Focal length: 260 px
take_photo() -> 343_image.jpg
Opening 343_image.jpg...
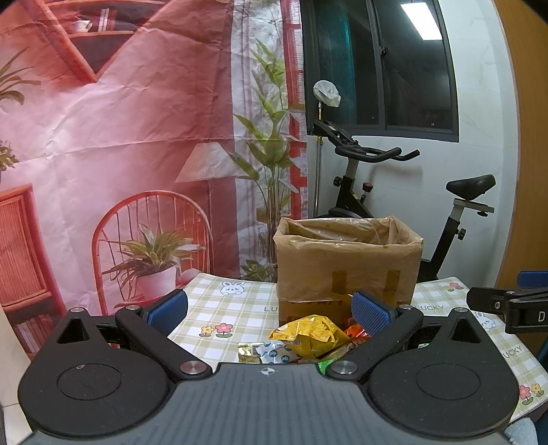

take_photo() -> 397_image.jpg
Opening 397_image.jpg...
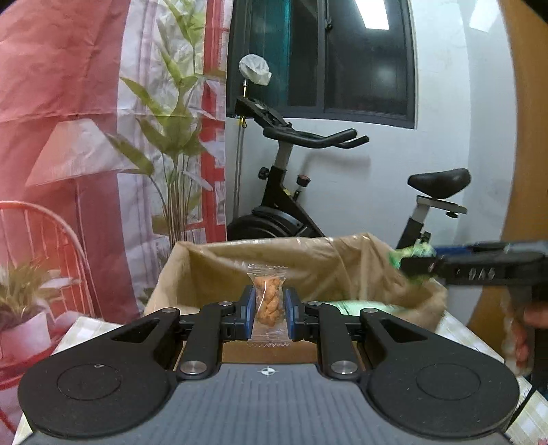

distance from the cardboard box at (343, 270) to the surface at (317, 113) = 1074 mm
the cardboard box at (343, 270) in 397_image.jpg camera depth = 397 mm
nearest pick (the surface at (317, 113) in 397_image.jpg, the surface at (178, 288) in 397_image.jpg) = The surface at (178, 288) in 397_image.jpg
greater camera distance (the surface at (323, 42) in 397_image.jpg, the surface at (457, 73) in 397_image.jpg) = The surface at (323, 42) in 397_image.jpg
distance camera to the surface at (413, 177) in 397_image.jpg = 766 mm
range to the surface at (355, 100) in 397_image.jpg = 1123 mm
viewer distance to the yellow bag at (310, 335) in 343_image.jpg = 409 mm
